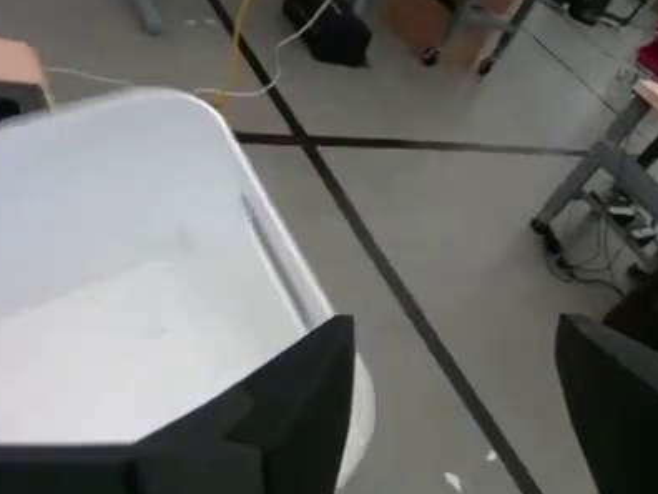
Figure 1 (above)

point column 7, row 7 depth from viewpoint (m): 2.22
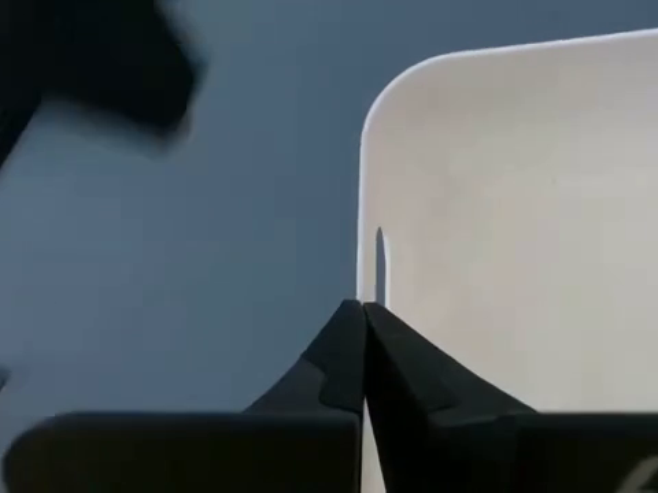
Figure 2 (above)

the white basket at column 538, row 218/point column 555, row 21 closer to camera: white basket at column 538, row 218
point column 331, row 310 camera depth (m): 0.25
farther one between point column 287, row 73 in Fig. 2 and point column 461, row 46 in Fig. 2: point column 287, row 73 in Fig. 2
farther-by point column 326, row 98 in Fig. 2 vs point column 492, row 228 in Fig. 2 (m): 0.13
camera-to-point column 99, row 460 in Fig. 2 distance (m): 0.04
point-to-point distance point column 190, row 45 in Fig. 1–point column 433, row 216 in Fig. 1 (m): 1.35
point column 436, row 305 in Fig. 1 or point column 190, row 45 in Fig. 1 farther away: point column 190, row 45 in Fig. 1
